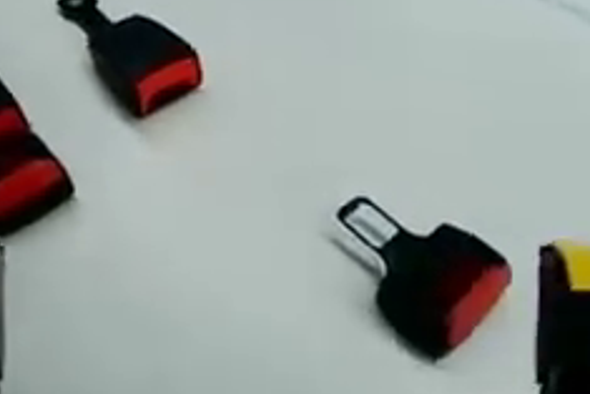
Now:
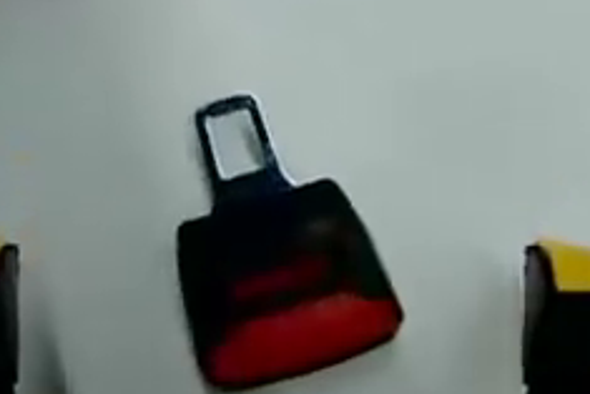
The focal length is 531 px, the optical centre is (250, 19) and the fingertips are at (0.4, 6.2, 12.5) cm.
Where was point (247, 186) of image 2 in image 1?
[398, 242]
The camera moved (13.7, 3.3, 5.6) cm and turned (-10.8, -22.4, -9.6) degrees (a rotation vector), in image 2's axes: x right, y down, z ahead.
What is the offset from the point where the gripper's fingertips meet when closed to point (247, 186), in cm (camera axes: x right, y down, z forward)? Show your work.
Match in image 1: (398, 242)
Lens distortion: significant, but it mostly cancels in the depth
Without the rotation = (398, 242) rotated by (10.8, 22.4, 9.6) degrees = (602, 204)
Disparity in x = 602 - 247 = 355 px
Pixels from centre = 602 - 250 = 352 px
Depth = (focal length * move right - pixels from centre * move ahead) / disparity = (531 * 13.7 - 352 * 5.6) / 355 = (7274.7 - 1971.2) / 355 = 5303.5 / 355 = 14.9 cm
Right of the camera ~ -0.1 cm
Down from the camera ~ 4.9 cm
From the fingertips = (right, down, depth) - fingertips = (-0.1, 4.9, 14.9) - (0.4, 6.2, 12.5) = (-0.5, -1.3, 2.4) cm
Is that point where the fingertips would close? no
